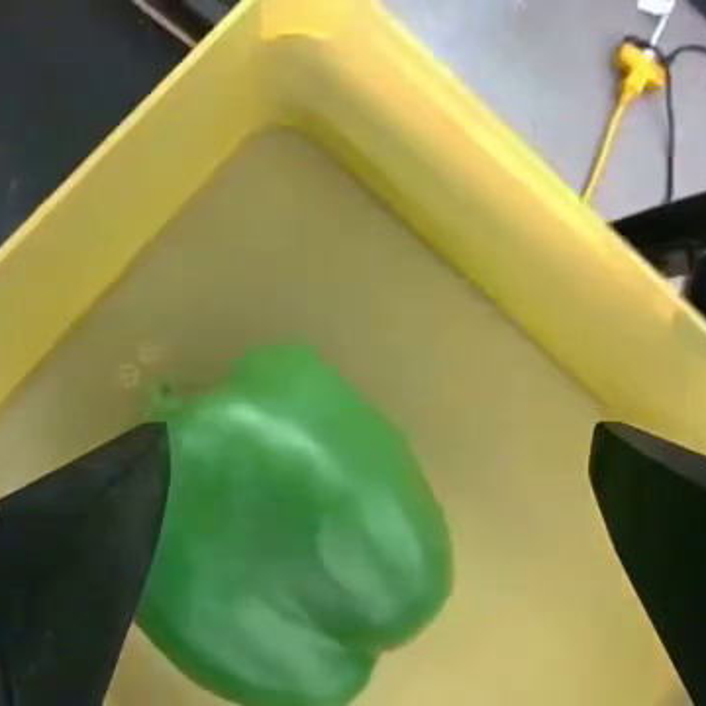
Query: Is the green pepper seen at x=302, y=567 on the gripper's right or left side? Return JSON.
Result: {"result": "left"}
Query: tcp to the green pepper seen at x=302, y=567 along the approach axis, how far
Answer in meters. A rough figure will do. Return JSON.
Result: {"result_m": 0.01}
